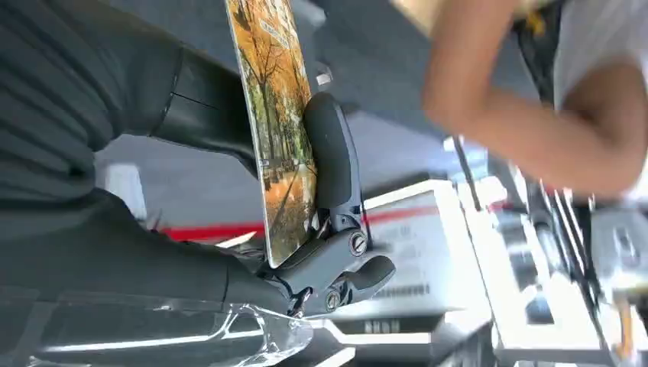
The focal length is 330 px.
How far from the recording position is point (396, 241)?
18.257 ft

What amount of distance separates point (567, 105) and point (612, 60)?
0.097 meters

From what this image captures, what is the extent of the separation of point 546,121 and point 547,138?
0.024m

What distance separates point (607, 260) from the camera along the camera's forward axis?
1.383m

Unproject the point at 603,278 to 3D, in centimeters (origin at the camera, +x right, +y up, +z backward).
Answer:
(118.8, -39.6, -139.4)

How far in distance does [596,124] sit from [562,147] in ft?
0.318

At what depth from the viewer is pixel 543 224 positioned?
1618mm

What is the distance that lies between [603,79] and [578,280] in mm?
1364

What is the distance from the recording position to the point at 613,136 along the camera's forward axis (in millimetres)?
492

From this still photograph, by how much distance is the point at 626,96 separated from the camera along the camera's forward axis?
49.2 centimetres

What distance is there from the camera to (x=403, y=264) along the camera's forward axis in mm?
5470

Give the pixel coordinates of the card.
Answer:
(279, 130)

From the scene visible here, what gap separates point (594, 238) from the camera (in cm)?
142.2

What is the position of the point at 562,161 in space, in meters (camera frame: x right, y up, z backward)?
(0.353, 0.036, -0.487)

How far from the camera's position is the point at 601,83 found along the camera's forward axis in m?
0.524
